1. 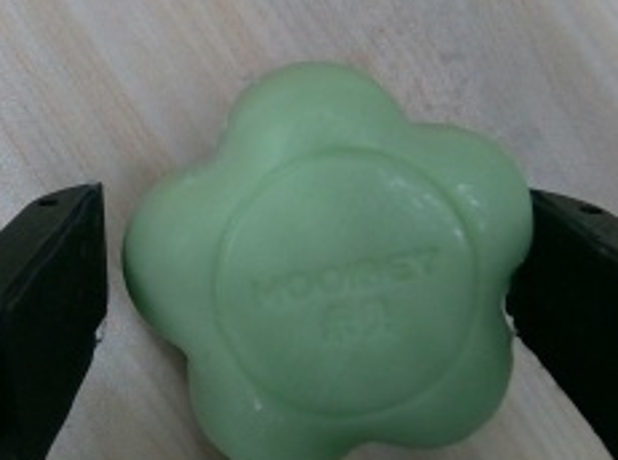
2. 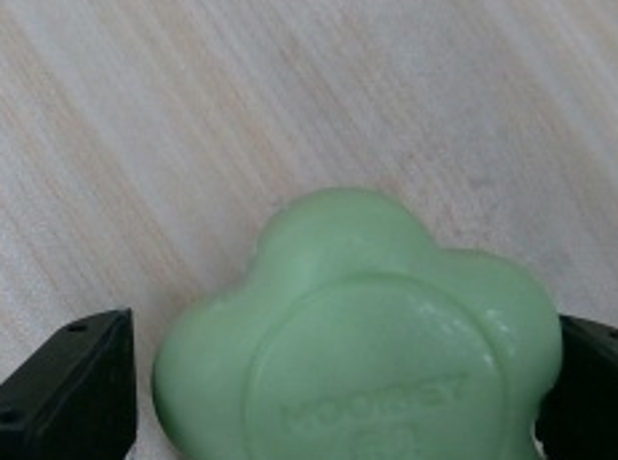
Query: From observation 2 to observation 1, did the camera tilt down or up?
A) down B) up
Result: A) down
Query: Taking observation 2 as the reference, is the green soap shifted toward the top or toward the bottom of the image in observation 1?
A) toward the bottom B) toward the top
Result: B) toward the top
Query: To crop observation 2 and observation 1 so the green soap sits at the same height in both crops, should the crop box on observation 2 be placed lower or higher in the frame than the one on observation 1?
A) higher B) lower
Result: B) lower
